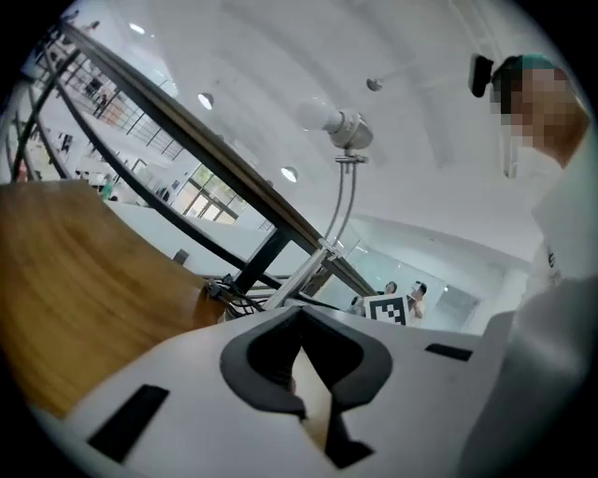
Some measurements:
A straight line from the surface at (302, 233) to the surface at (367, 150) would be 337.0 cm long.
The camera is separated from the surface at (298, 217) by 42.1 cm.
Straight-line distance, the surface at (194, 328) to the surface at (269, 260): 27.9 cm.
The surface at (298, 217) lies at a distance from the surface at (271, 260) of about 16.1 cm.
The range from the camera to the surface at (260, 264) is 42.3 cm.
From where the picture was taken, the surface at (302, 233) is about 44.1 cm away.
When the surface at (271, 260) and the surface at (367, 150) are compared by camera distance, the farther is the surface at (367, 150).
